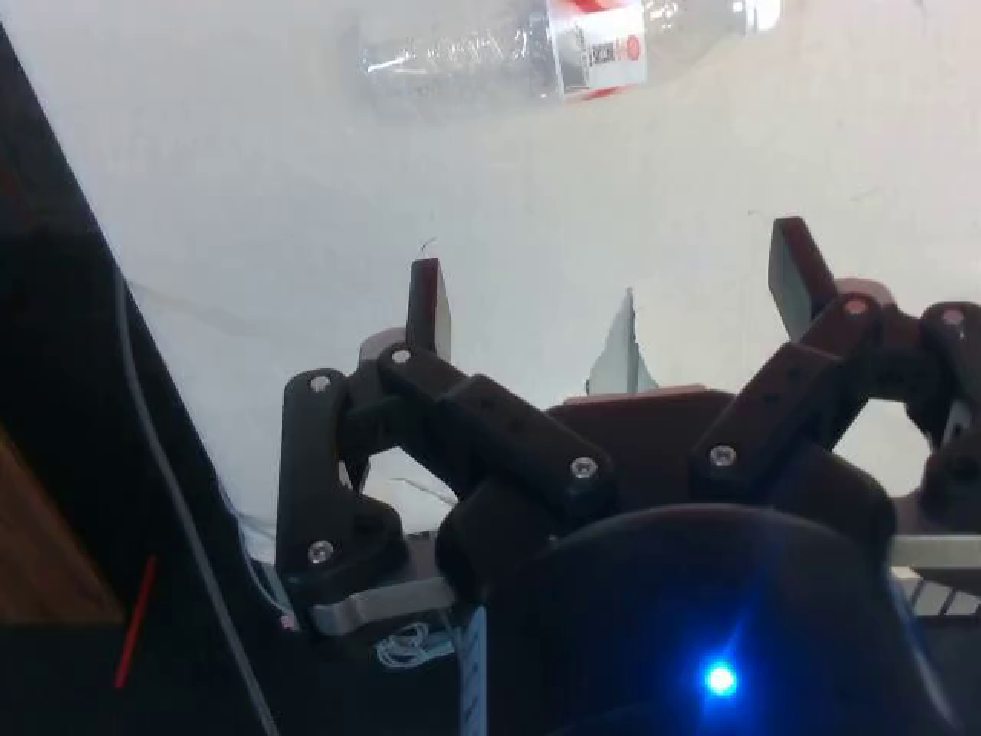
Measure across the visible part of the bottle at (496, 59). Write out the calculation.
True span ≈ 20.3 cm
Edges: (360, 59), (698, 59)
Span in pixels = 698 - 360 = 338 px
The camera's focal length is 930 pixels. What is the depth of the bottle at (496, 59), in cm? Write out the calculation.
Distance from the camera = focal length × true span / span in pixels = 930 × 20.3 / 338 = 55.9 cm
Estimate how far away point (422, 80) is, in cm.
57.5
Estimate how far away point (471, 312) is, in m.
0.716
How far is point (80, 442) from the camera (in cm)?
120.2
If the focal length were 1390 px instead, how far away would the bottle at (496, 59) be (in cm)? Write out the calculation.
Distance from the camera = focal length × true span / span in pixels = 1390 × 20.3 / 338 = 83.5 cm
